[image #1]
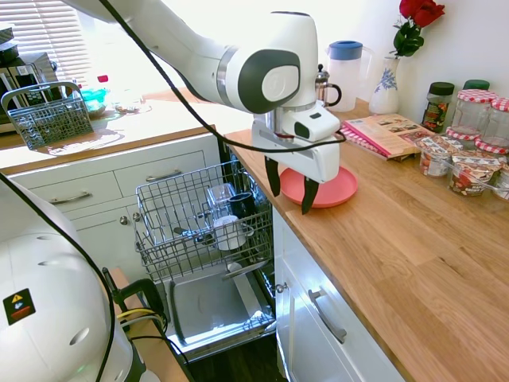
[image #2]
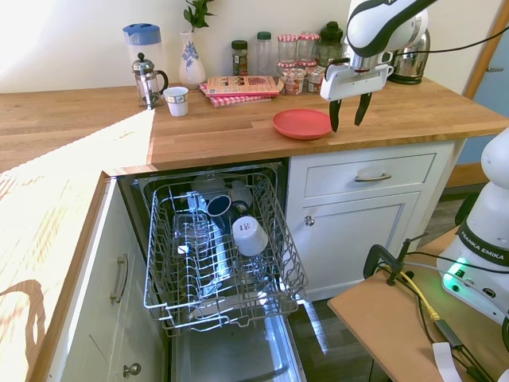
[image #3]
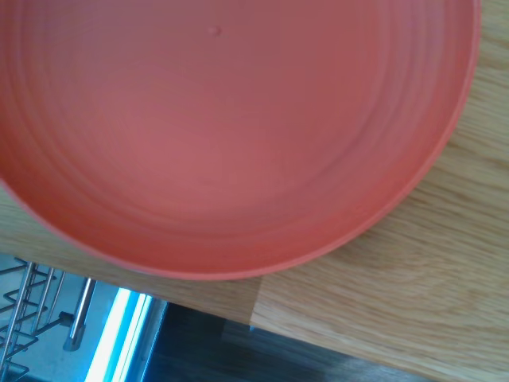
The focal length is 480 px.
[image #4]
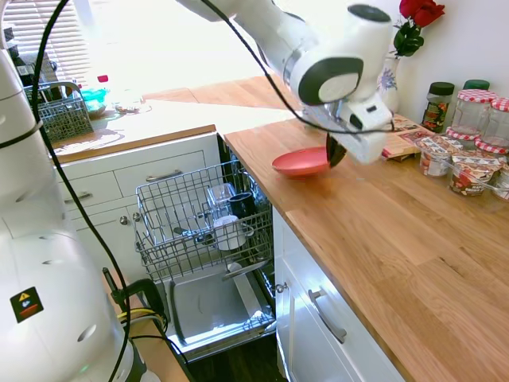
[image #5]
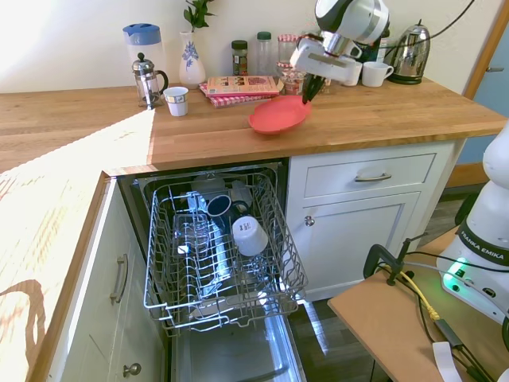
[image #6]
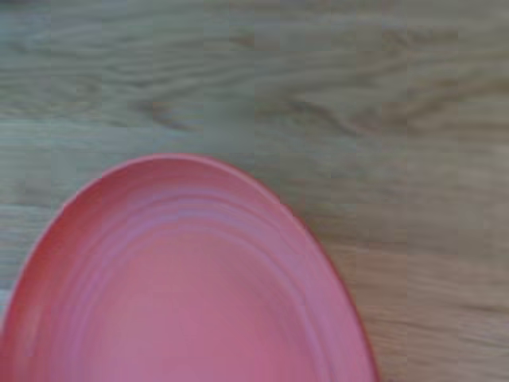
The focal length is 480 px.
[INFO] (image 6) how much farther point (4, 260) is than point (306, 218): 4 cm
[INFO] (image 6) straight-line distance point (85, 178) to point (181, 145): 5 cm
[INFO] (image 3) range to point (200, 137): 21 cm
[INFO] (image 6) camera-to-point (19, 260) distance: 23 cm
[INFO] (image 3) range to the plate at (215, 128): 21 cm
